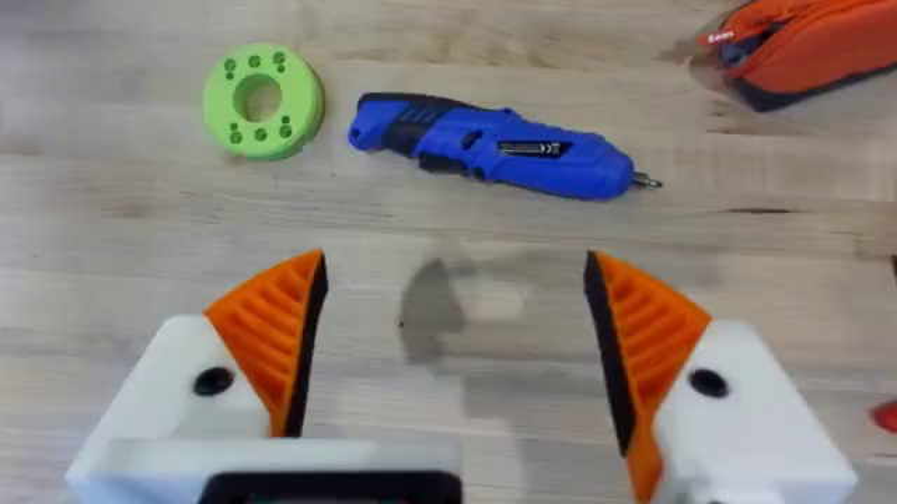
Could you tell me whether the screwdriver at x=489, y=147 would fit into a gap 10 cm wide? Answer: Yes
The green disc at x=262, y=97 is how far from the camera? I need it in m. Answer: 0.404 m
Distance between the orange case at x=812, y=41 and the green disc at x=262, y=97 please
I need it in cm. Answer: 38.2 cm
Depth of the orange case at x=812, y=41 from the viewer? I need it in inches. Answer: 12.4 in
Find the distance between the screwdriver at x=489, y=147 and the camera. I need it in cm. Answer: 35.2 cm
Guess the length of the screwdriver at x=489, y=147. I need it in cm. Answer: 20.4 cm
